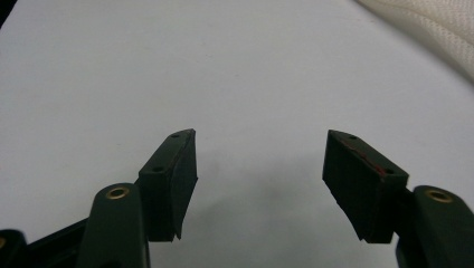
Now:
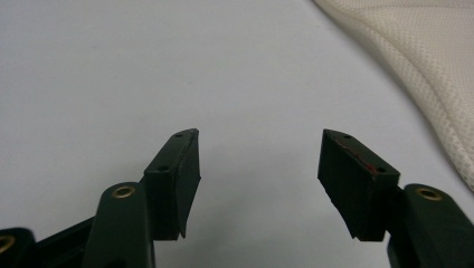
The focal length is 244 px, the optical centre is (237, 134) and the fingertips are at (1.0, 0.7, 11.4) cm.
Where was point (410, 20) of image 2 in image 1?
[465, 2]
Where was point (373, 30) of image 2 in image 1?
[423, 16]
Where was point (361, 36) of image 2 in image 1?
[409, 24]
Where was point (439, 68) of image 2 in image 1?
out of view
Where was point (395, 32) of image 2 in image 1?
[449, 15]
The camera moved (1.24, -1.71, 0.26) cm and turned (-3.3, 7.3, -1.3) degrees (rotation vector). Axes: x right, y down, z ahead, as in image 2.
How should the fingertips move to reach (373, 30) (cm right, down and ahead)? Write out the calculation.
In image 1: (423, 16)
Lens distortion: small
With the camera's turn undone = (423, 16) rotated by (3.3, -7.3, 1.3) degrees = (385, 13)
Shift in y = 13 - 30 = -17 px
Pixels from centre = 13 - 134 = -121 px
Depth = (focal length * move down - pixels from centre * move ahead) / shift = (244 * (-1.71) - (-121) * 0.26) / (-17) = (-417.24 - (-31.46)) / (-17) = -385.78 / (-17) = 22.7 cm
Right of the camera: about 12.9 cm
Down from the camera: about -9.8 cm
From the fingertips = (right, down, depth) - fingertips = (12.9, -9.8, 22.7) - (1.0, 0.7, 11.4) = (11.9, -10.5, 11.3) cm
If I closed now, would that point be between the fingertips? no
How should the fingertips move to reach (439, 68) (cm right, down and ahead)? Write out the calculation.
In image 1: out of view, so can't triangulate
Estimated depth: about 20.7 cm
Right of the camera: about 17.4 cm
Down from the camera: about -5.6 cm
From the fingertips = (right, down, depth) - fingertips = (17.4, -5.6, 20.7) - (1.0, 0.7, 11.4) = (16.4, -6.3, 9.3) cm
If I closed now, would that point be between the fingertips? no
